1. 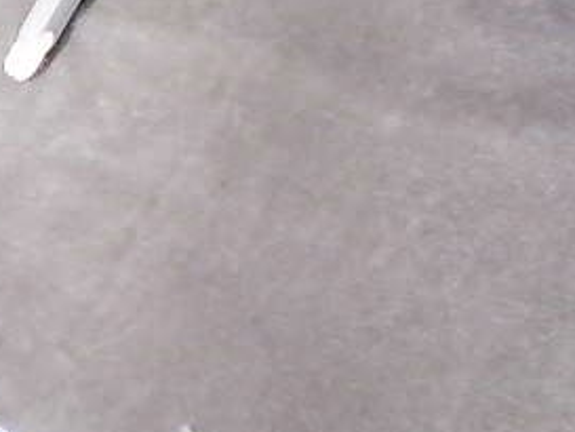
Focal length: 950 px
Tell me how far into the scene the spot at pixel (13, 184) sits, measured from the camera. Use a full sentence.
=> In camera coordinates, the spot at pixel (13, 184) has a depth of 40.3cm.
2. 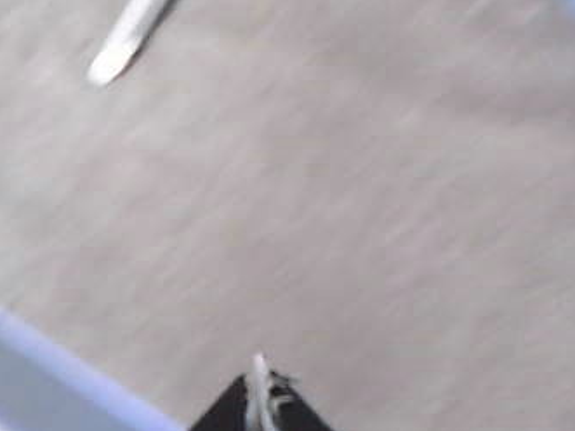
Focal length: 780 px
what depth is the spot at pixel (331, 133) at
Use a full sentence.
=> From where the picture was taken, the spot at pixel (331, 133) is about 35.9cm away.
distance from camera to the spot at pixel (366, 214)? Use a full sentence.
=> The depth of the spot at pixel (366, 214) is 33.4cm.
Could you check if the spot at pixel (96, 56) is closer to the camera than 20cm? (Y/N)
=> N.
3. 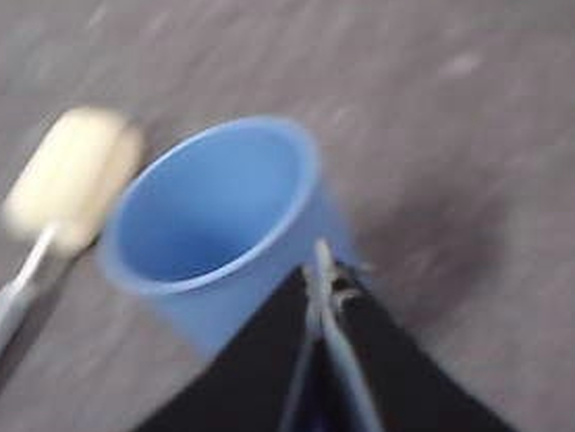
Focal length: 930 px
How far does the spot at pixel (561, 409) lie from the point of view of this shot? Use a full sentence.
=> Along the camera's viewing axis, the spot at pixel (561, 409) is 34.1cm out.
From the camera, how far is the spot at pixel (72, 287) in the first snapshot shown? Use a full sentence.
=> In camera coordinates, the spot at pixel (72, 287) in the first snapshot shown has a depth of 36.5cm.
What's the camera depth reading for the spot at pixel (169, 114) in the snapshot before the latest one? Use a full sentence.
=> The spot at pixel (169, 114) in the snapshot before the latest one sits 40.8cm from the camera.
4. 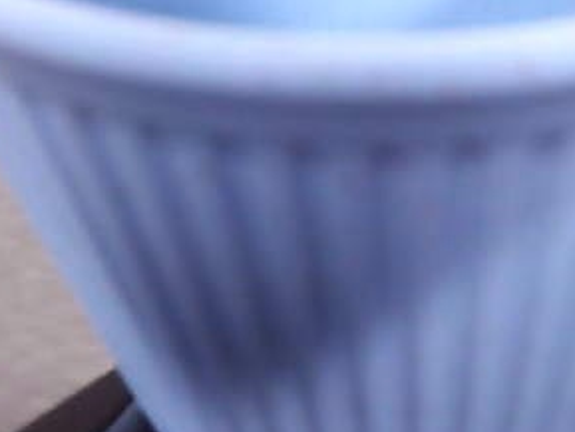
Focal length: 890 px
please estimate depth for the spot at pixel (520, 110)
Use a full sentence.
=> The z-distance from the camera to the spot at pixel (520, 110) is 4.6cm.
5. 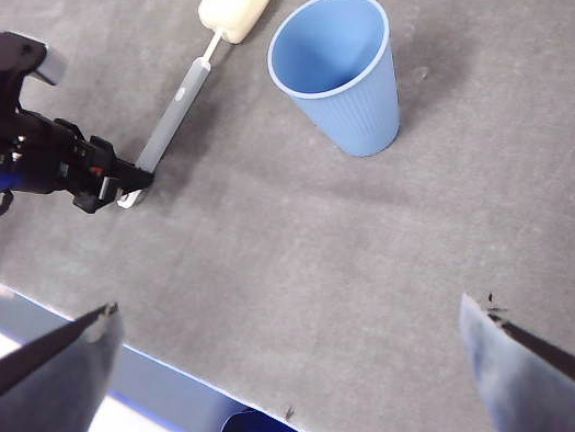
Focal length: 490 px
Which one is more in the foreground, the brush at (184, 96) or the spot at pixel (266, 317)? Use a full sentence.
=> Comparing how far the brush at (184, 96) and the spot at pixel (266, 317) are from the camera, the nearer is the spot at pixel (266, 317).
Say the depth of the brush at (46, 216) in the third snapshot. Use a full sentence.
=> Measured from the camera, the brush at (46, 216) in the third snapshot is 51.2cm away.
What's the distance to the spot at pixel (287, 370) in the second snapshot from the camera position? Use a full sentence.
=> The spot at pixel (287, 370) in the second snapshot appears at a camera distance of 31.8cm.
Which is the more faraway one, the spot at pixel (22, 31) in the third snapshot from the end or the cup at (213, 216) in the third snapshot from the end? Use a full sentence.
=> Checking the spot at pixel (22, 31) in the third snapshot from the end against the cup at (213, 216) in the third snapshot from the end, the farther from the camera turns out to be the spot at pixel (22, 31) in the third snapshot from the end.
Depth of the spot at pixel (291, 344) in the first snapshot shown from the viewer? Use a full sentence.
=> The camera is separated from the spot at pixel (291, 344) in the first snapshot shown by 31.9cm.
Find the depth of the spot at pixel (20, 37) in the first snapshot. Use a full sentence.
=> The distance from the camera to the spot at pixel (20, 37) in the first snapshot is 44.0cm.
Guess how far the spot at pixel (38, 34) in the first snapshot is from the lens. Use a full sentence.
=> The camera is separated from the spot at pixel (38, 34) in the first snapshot by 43.0cm.
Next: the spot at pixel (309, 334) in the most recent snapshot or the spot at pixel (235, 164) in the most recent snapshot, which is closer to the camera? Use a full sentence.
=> Measured from the camera, the closer of the spot at pixel (309, 334) in the most recent snapshot and the spot at pixel (235, 164) in the most recent snapshot is the spot at pixel (309, 334) in the most recent snapshot.
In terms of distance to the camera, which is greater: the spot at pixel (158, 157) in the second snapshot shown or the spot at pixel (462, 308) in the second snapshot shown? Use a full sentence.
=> Between the spot at pixel (158, 157) in the second snapshot shown and the spot at pixel (462, 308) in the second snapshot shown, the more distant from the lens is the spot at pixel (158, 157) in the second snapshot shown.
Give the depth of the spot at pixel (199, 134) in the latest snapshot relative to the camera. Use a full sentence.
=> From the lens, the spot at pixel (199, 134) in the latest snapshot is about 49.0cm away.
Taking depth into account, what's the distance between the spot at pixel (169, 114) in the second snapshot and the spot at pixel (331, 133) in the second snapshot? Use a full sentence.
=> The spot at pixel (169, 114) in the second snapshot and the spot at pixel (331, 133) in the second snapshot are 9.6cm apart.
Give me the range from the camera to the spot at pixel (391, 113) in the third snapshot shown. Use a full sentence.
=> The spot at pixel (391, 113) in the third snapshot shown sits 50.0cm from the camera.
